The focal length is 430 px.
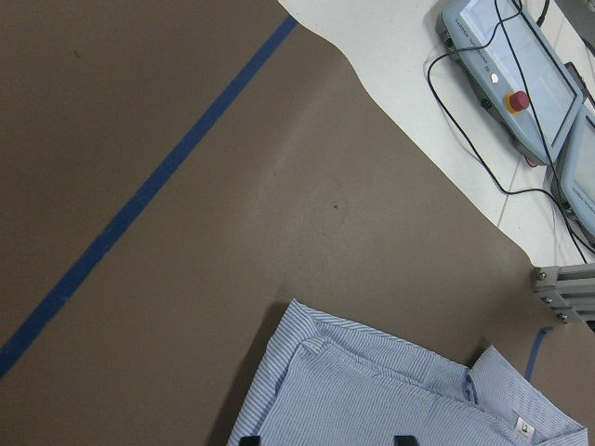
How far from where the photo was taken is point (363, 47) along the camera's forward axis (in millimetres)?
567

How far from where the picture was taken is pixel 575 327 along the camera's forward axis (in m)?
0.50

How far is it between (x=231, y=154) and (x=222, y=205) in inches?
1.57

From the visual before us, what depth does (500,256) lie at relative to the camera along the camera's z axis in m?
0.46

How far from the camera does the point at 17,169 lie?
0.24m

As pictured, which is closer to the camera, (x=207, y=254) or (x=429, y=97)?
(x=207, y=254)

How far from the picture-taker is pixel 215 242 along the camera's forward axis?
0.30 meters

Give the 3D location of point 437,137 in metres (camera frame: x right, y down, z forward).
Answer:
(0.196, -0.125, 0.609)

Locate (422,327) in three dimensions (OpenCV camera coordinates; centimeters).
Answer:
(11.0, 9.0, 38.1)

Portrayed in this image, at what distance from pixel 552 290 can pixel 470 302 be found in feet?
0.34

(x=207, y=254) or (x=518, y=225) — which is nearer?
(x=207, y=254)

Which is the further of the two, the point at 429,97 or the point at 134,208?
the point at 429,97

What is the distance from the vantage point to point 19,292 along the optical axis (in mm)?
233

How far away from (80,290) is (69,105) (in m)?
0.11

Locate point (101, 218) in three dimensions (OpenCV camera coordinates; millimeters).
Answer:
(-119, -4, 262)

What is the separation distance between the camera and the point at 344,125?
379 millimetres

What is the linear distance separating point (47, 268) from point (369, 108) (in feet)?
0.96

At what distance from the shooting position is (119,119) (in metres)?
0.28

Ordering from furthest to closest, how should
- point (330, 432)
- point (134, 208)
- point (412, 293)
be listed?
point (412, 293)
point (330, 432)
point (134, 208)

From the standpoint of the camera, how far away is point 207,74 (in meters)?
0.32

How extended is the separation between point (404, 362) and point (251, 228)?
6.86 inches

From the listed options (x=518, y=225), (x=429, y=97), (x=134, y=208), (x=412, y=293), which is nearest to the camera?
(x=134, y=208)

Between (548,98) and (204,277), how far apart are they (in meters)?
0.70
